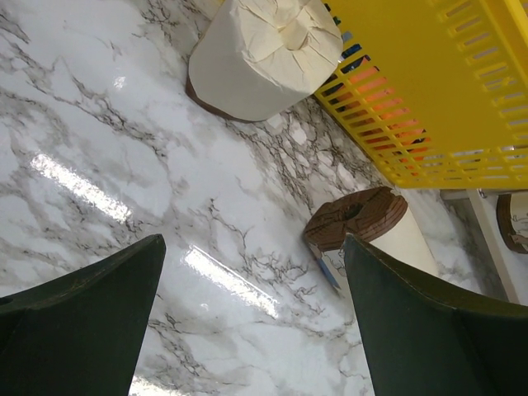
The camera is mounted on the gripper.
Q1. Of the right or left border of the picture, which does the basket at pixel (429, 82) sit nearer to?
A1. Right

Q2. The basket at pixel (429, 82) would end up on which side, right or left, if the picture were turned through 180°?
A2. Left

